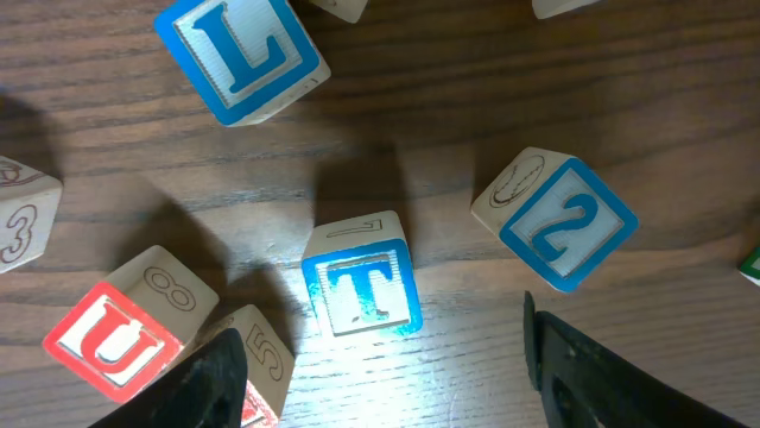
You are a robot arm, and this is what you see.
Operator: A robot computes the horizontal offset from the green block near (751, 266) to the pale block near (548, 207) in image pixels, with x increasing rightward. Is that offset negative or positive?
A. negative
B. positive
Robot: A
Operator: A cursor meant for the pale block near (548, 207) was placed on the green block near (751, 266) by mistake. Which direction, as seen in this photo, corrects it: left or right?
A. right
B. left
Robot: B
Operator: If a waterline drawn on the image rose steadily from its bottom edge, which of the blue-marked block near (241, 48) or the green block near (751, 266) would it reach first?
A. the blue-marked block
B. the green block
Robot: B
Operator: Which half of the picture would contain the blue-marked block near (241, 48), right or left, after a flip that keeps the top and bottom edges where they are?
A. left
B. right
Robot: B
